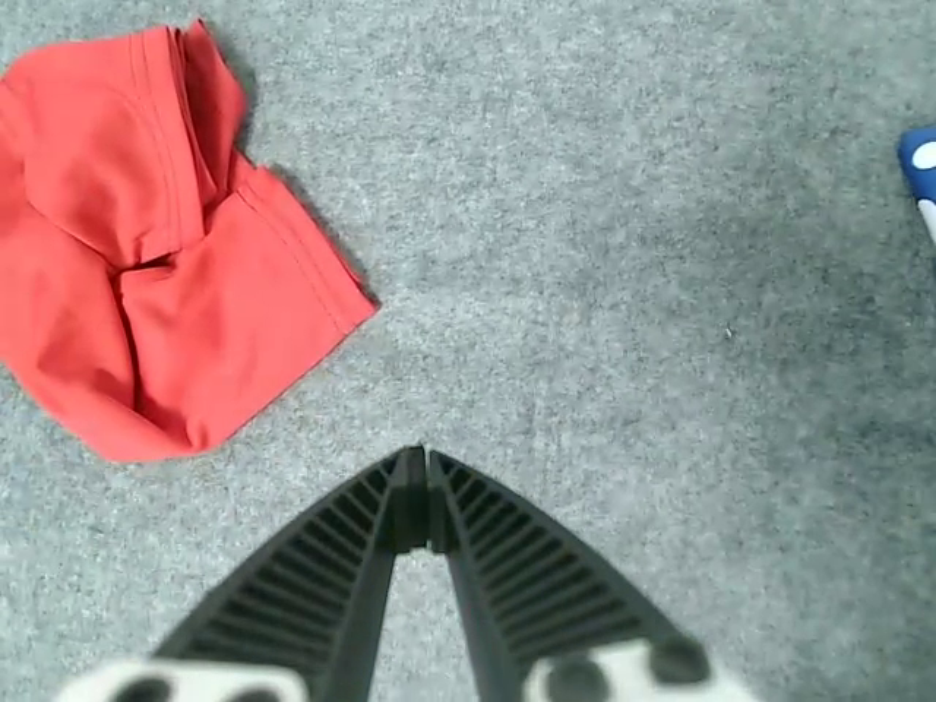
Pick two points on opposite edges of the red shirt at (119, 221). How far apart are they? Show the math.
True size ≈ 19.7 cm
Opposite edges: (20, 58), (243, 424)
Size in the image = √((243 - 20)² + (424 - 58)²) = 429 px
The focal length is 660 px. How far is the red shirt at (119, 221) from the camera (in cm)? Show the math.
Depth = focal length · true size / size in the image = 660 · 19.7 / 429 = 30.3 cm
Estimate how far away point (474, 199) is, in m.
0.305
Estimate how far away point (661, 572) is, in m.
0.278
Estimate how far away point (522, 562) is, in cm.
9.7
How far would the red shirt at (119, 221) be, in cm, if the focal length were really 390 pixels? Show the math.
Depth = focal length · true size / size in the image = 390 · 19.7 / 429 = 17.9 cm
